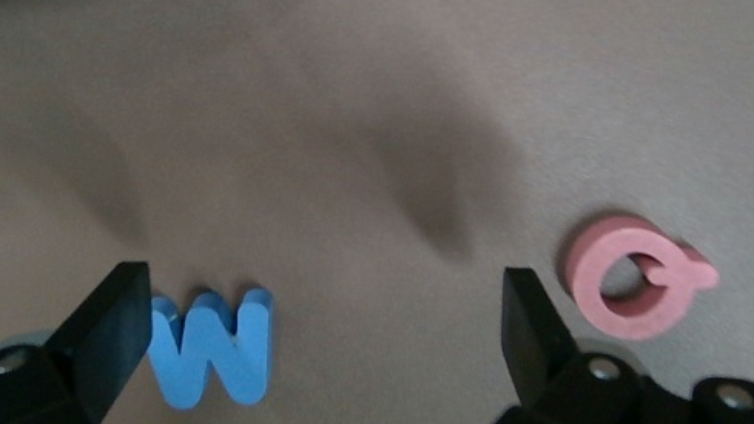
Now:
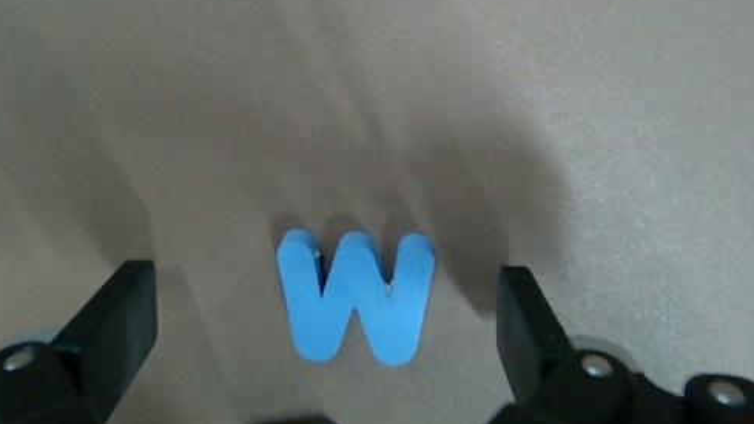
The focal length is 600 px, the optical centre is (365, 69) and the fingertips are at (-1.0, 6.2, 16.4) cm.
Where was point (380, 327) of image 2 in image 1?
[232, 373]
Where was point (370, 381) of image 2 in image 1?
[236, 419]
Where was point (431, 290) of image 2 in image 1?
[271, 335]
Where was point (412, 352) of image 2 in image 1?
[263, 389]
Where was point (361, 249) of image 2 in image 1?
[207, 309]
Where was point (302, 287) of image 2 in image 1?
[162, 348]
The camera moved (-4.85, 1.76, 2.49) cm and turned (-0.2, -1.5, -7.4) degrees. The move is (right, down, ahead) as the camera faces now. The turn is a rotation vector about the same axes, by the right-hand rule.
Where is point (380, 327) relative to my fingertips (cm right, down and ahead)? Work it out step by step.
Same point in image 1: (232, 373)
Lens distortion: small
Corrected for the turn = (232, 373) rotated by (0.2, 1.5, 7.4) degrees = (211, 350)
Disparity in x = 211 − 380 = -169 px
Pixels from centre = 211 − 365 = -154 px
Depth = (focal length × move right − pixels from centre × move ahead) / disparity = (600 × (-4.85) − (-154) × 2.49) / (-169) = (-2910 − (-383.46)) / (-169) = -2526.54 / (-169) = 14.9 cm
Right of the camera = (x − centre x) × depth / focal length = (380 − 365) × 14.9 / 600 = 0.4 cm
Down from the camera = (y − centre y) × depth / focal length = (327 − 69) × 14.9 / 600 = 6.4 cm
Offset = (right, down, depth) − fingertips = (0.4, 6.4, 14.9) − (-1.0, 6.2, 16.4) = (1.4, 0.2, -1.5) cm
If I closed now, would that point be between the fingertips? yes
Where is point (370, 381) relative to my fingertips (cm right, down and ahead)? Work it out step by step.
Same point in image 1: (236, 419)
Lens distortion: small
Corrected for the turn = (236, 419) rotated by (0.2, 1.5, 7.4) degrees = (209, 396)
Disparity in x = 209 − 370 = -161 px
Pixels from centre = 209 − 365 = -156 px
Depth = (focal length × move right − pixels from centre × move ahead) / disparity = (600 × (-4.85) − (-156) × 2.49) / (-161) = (-2910 − (-388.44)) / (-161) = -2521.56 / (-161) = 15.7 cm
Right of the camera = (x − centre x) × depth / focal length = (370 − 365) × 15.7 / 600 = 0.1 cm
Down from the camera = (y − centre y) × depth / focal length = (381 − 69) × 15.7 / 600 = 8.2 cm
Offset = (right, down, depth) − fingertips = (0.1, 8.2, 15.7) − (-1.0, 6.2, 16.4) = (1.1, 2.0, -0.7) cm
If I closed now, would that point be between the fingertips? no
